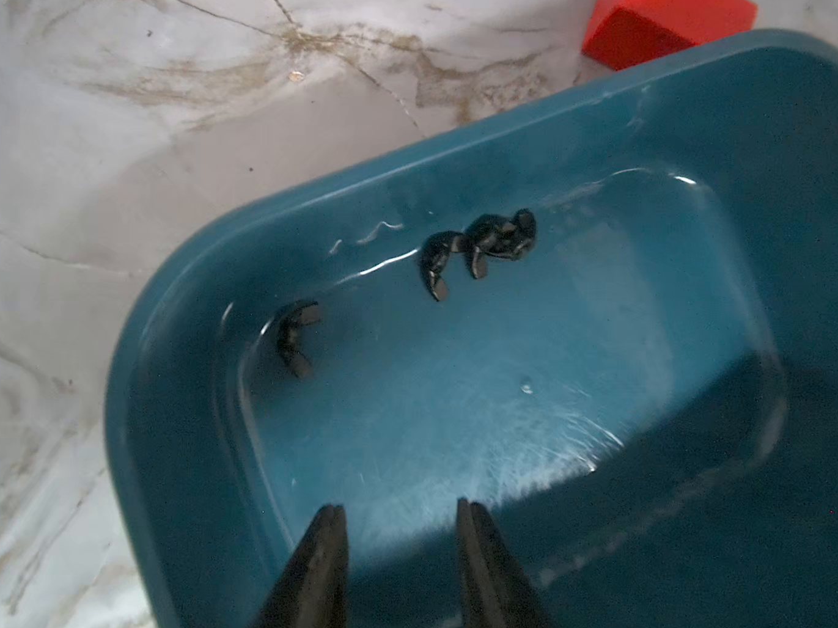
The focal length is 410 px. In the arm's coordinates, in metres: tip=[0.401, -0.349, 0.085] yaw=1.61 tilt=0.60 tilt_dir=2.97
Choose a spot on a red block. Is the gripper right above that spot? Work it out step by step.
Red block: pixel (665, 10)
Going straight down, the gripper lands at: (381, 454)
Offset right in the image ~ 0.108 m
Offset up in the image ~ 0.160 m
Image right, in the arm's axes = (cos(yaw), sin(yaw)) = (cos(1.61), sin(1.61)) = (-0.039, 0.999)
Image up, in the arm's axes = (-sin(yaw), cos(yaw)) = (-0.999, -0.039)
Move = offset right * image right + offset up * image up = 0.108 * (-0.039, 0.999) + 0.160 * (-0.999, -0.039) = (-0.164, 0.102) m
Target = tip + move = (0.401, -0.349) + (-0.164, 0.102) = (0.237, -0.247) m
Length of the move = sqrt((-0.164)**2 + 0.102**2) = 0.193 m
Lined up (within 0.02 m)? 0.193 >= 0.02, so no
